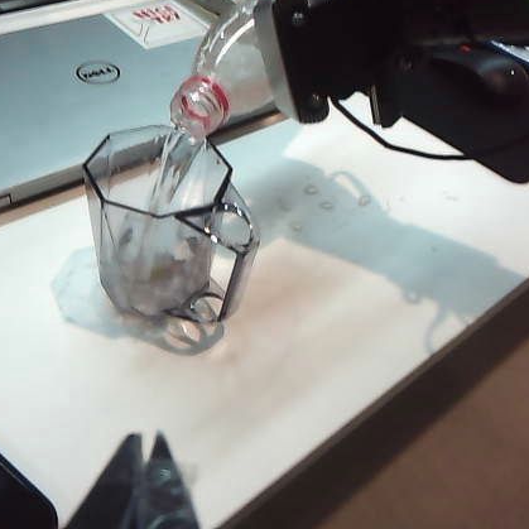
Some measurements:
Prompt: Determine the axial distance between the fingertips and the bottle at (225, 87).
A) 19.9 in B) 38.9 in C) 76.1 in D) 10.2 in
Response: D) 10.2 in

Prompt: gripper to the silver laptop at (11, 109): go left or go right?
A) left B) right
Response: A) left

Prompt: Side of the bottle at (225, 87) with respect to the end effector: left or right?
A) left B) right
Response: B) right

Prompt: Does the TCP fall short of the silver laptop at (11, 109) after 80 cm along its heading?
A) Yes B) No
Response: B) No

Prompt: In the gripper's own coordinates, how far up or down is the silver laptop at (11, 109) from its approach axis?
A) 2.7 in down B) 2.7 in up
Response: A) 2.7 in down

